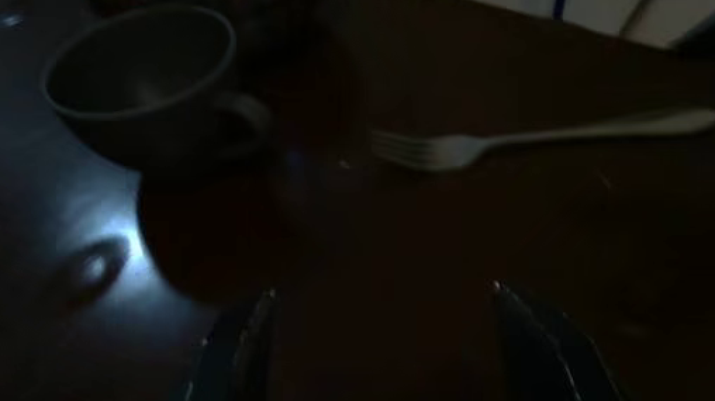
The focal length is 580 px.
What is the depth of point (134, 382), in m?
0.23
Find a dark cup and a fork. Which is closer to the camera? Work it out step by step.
Dark cup: at (144, 82), depth ~ 33.4 cm
Fork: at (449, 152), depth ~ 30.1 cm
Depths: 30.1 < 33.4
Answer: fork
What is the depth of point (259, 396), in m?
0.09
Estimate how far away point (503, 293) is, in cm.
10.1
